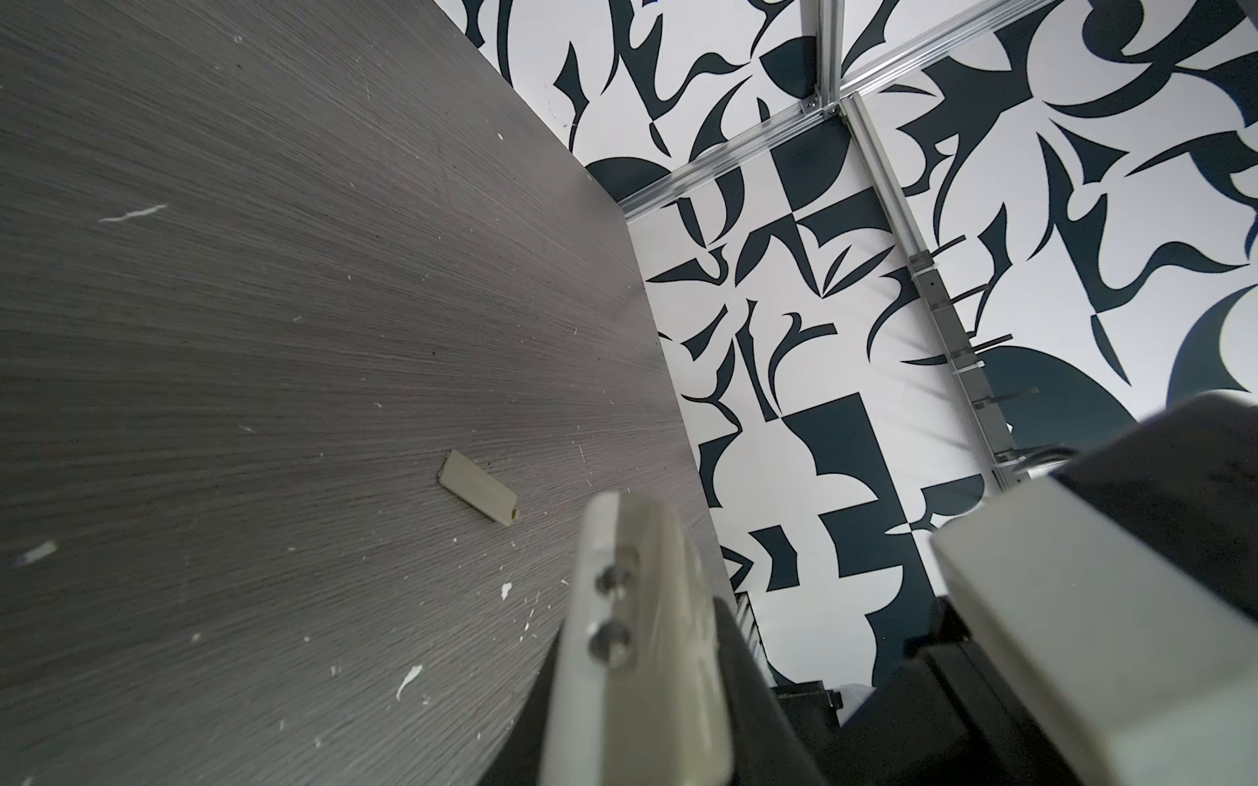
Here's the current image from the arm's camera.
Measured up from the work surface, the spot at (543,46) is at 0.048 m.
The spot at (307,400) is 0.000 m above the work surface.
